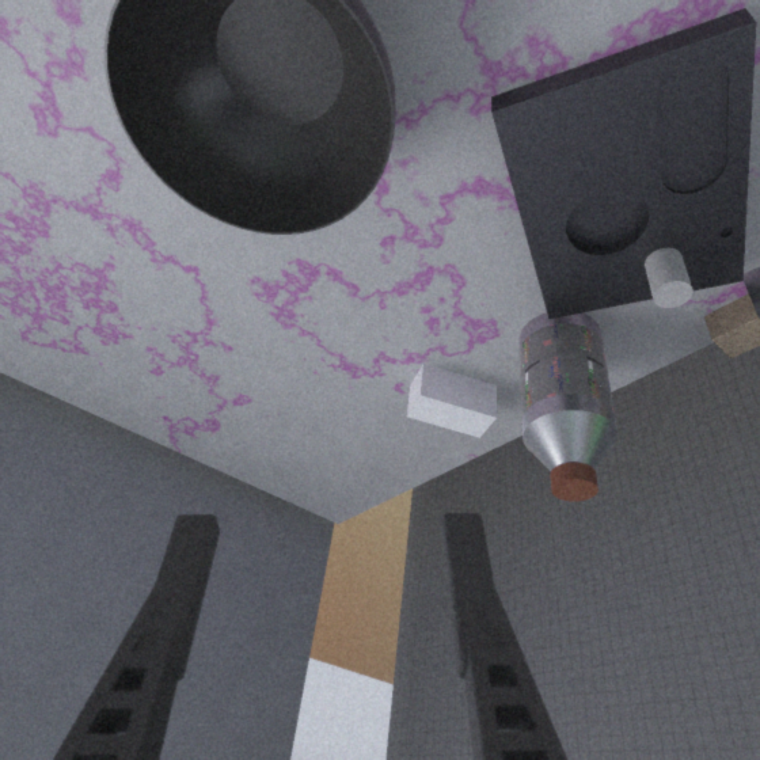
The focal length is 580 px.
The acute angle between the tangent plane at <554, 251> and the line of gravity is 90°.
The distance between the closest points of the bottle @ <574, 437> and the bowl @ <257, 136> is 18.8 cm.
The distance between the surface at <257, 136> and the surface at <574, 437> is 28.3 cm.
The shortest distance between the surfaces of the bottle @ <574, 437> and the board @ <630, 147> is 1.0 cm.
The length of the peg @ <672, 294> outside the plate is 3.3 cm.
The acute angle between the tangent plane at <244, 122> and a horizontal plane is 36°.
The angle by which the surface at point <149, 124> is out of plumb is 11°.
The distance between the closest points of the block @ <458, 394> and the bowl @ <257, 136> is 20.2 cm.
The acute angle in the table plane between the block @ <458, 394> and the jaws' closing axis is 17°.
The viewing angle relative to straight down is 51°.
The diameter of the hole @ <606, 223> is 5.0 cm.
